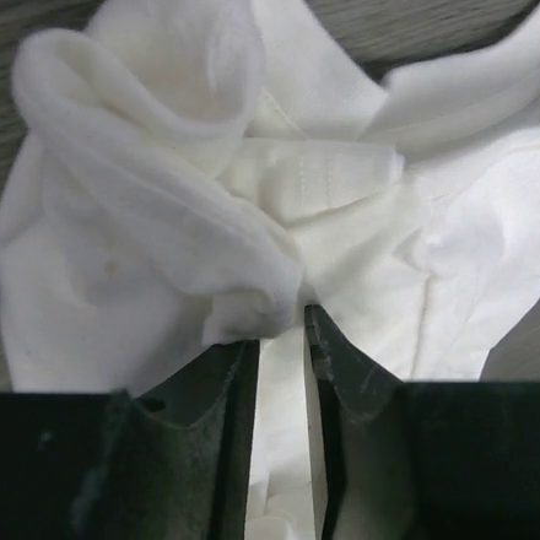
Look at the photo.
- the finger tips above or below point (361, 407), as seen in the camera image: Above.
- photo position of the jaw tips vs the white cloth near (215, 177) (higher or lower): Lower.
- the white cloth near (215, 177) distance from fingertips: 54mm.
